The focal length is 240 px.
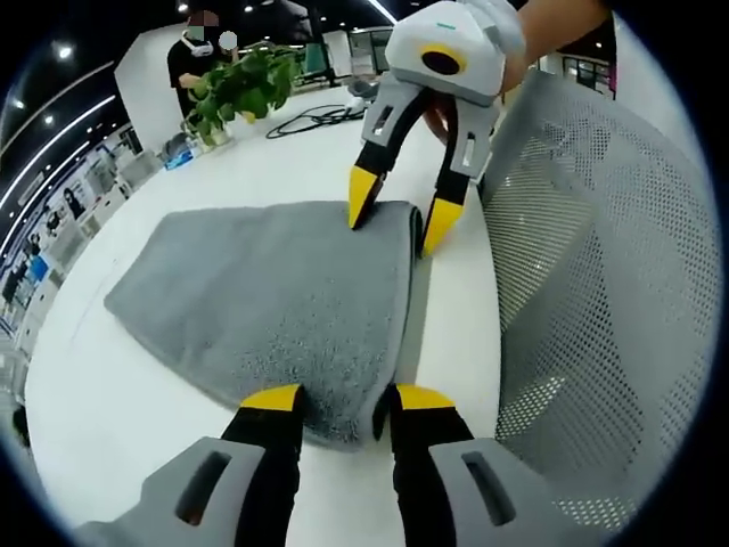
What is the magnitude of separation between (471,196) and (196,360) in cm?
29.6

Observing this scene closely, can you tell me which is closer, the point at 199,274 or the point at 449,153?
the point at 449,153

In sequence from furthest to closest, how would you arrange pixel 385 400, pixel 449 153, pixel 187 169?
pixel 187 169 > pixel 449 153 > pixel 385 400

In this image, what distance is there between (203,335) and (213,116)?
65.8 cm

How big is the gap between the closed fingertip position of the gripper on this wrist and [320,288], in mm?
61

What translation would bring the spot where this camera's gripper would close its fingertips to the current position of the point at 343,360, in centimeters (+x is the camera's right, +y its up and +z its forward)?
(-0.6, 0.5, 0.1)

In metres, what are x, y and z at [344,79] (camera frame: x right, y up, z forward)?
(-0.185, 2.577, 2.369)

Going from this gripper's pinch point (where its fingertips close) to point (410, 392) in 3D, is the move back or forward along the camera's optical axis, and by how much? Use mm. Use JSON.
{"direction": "back", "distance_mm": 27}

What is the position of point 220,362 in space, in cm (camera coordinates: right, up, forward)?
(-9.2, -5.7, 13.4)

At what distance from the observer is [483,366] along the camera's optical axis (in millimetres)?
122

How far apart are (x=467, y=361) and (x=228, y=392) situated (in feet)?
0.485

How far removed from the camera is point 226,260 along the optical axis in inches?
7.64

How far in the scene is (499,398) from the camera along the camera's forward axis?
0.110 m

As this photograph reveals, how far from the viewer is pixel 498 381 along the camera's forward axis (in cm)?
11.4

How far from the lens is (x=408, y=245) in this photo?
0.174m

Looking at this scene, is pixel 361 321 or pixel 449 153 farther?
pixel 449 153

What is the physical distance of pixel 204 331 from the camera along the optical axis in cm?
14.9

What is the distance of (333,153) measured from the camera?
1.171ft

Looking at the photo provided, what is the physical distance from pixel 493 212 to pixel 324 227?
16.4 centimetres

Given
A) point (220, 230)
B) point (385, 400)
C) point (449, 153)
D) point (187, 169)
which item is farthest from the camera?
point (187, 169)

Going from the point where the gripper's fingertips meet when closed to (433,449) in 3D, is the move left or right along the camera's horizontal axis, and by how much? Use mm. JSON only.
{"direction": "right", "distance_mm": 25}

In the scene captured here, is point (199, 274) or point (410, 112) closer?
point (410, 112)

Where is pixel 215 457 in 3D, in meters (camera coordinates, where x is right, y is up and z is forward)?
(-0.042, -0.053, 0.046)

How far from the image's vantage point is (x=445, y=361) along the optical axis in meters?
0.130

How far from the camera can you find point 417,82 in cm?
14.1

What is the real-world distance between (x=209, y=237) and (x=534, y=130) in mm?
357

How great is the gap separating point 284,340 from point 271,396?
49mm
